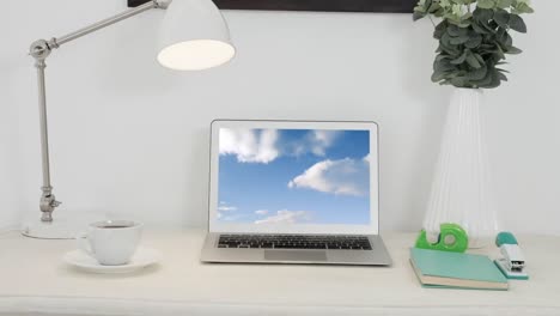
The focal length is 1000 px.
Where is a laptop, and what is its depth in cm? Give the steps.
Pixel: (294, 194)
Edge pixels: (211, 189), (378, 199)
Span in pixels = sqrt((378 - 211)**2 + (199 - 189)**2) = 167 px
Real span ~ 32.3 cm
Depth = focal length * real span / span in pixels = 1000 * 32.3 / 167 = 193.4 cm
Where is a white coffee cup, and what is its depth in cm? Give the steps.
Pixel: (111, 241)
Edge pixels: (79, 245), (140, 236)
Span in pixels = sqrt((140 - 79)**2 + (245 - 236)**2) = 62 px
Real span ~ 10.3 cm
Depth = focal length * real span / span in pixels = 1000 * 10.3 / 62 = 166.1 cm
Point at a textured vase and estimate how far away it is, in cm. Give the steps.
Pixel: (463, 174)
Edge pixels: (463, 89), (469, 247)
Span in pixels = sqrt((469 - 463)**2 + (247 - 89)**2) = 158 px
Real span ~ 29.2 cm
Depth = focal length * real span / span in pixels = 1000 * 29.2 / 158 = 184.8 cm
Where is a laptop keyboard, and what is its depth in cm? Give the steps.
Pixel: (294, 242)
Edge pixels: (218, 241), (370, 244)
Span in pixels = sqrt((370 - 218)**2 + (244 - 241)**2) = 152 px
Real span ~ 28.0 cm
Depth = focal length * real span / span in pixels = 1000 * 28.0 / 152 = 184.2 cm
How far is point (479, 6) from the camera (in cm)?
177.5
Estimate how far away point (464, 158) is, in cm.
183.5
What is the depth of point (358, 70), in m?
2.007
